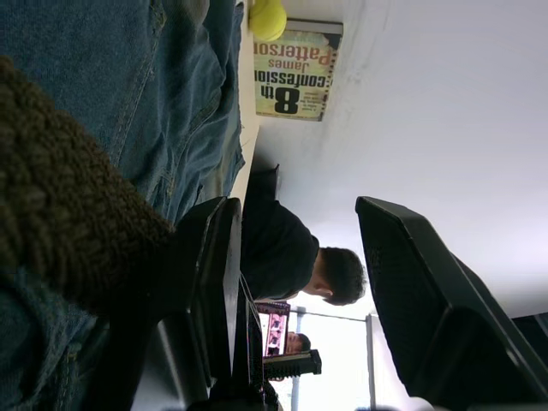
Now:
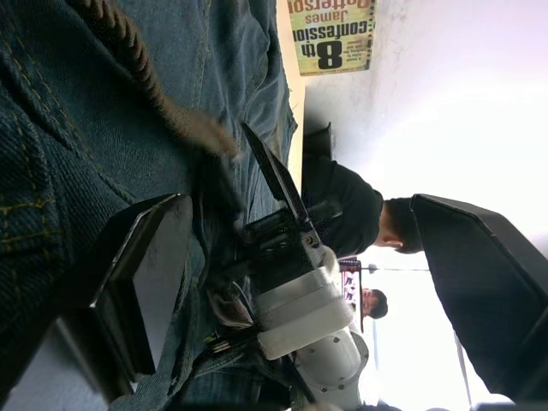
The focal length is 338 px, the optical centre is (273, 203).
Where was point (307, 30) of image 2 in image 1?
[269, 73]
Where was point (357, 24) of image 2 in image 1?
[316, 78]
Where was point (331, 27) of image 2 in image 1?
[292, 75]
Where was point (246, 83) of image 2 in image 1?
[192, 114]
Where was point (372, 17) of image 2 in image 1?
[330, 75]
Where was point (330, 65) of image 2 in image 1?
[286, 110]
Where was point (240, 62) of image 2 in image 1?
[189, 91]
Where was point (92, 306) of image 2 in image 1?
on the gripper
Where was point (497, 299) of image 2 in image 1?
on the gripper
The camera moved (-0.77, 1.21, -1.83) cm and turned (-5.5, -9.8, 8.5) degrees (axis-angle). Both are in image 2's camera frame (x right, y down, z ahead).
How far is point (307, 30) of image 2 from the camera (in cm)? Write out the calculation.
Same point in image 1: (269, 73)
Lens distortion: small
With the camera's turn undone = (269, 73) rotated by (5.5, 9.8, -8.5) degrees = (305, 31)
Disparity in x = 305 - 307 = -2 px, too small to triangulate
Estimated depth ~ 69.1 cm
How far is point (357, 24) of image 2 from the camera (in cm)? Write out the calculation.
Same point in image 1: (316, 78)
Lens distortion: small
With the camera's turn undone = (316, 78) rotated by (5.5, 9.8, -8.5) degrees = (356, 25)
Disparity in x = 356 - 357 = -1 px, too small to triangulate
Estimated depth ~ 68.1 cm
